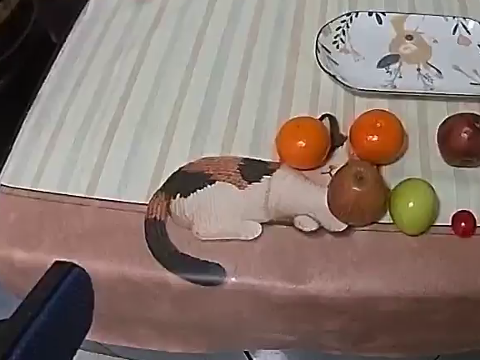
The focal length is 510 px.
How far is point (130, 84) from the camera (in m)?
0.690
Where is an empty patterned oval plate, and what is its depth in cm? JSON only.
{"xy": [414, 52], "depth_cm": 70.6}
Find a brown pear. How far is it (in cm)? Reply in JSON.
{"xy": [357, 190], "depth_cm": 51.5}
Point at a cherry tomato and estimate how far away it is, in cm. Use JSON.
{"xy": [463, 224], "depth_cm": 52.4}
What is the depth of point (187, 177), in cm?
59.0
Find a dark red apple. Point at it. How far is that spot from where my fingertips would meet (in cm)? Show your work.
Where the fingertips would meet: at (300, 246), depth ≈ 13.1 cm
Dark red apple: at (463, 138), depth ≈ 55.3 cm
Ahead = object depth − fingertip depth = 55.3 − 13.1 = 42.2 cm
Right of the fingertips ≈ 18.2 cm
Down from the fingertips ≈ -0.7 cm
Straight-line distance = √(ahead² + right² + down²) = √(42.2² + 18.2² + (-0.7)²) = 46.0 cm
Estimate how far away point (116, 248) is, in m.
0.532
